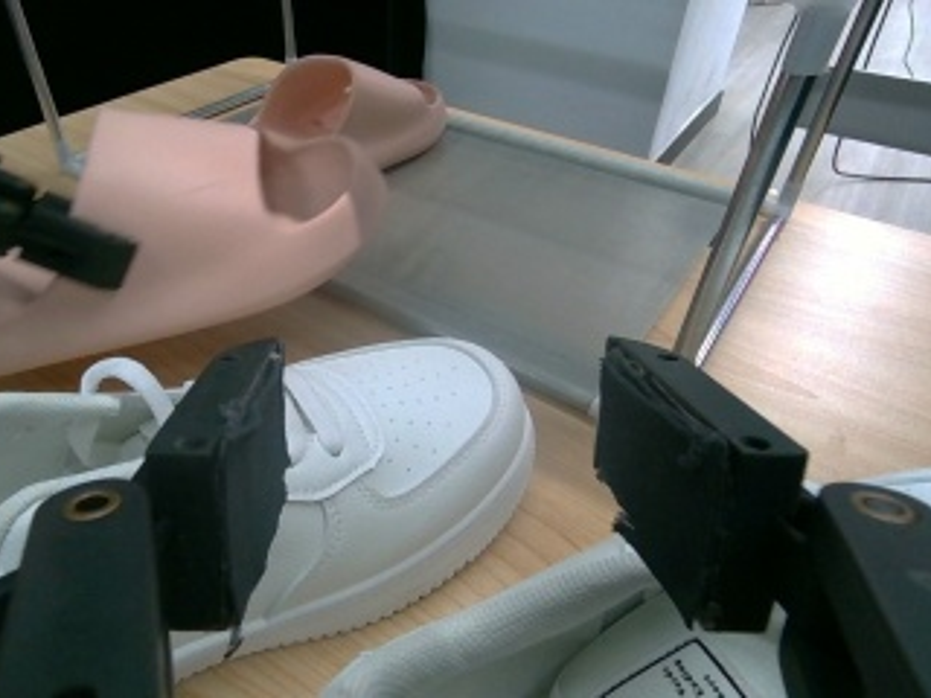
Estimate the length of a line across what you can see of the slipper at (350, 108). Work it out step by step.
True span ≈ 13.7 cm
Edges: (273, 84), (440, 136)
Span in pixels = √((440 − 273)² + (136 − 84)²) = 175 px
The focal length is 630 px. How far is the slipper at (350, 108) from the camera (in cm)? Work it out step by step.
Depth = focal length × true span ÷ span in pixels = 630 × 13.7 ÷ 175 = 49.3 cm
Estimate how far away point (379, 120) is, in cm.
46.7
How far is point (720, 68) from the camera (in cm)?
200.7
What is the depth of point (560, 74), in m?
1.724
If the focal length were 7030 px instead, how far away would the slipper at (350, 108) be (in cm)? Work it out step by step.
Depth = focal length × true span ÷ span in pixels = 7030 × 13.7 ÷ 175 = 550.3 cm
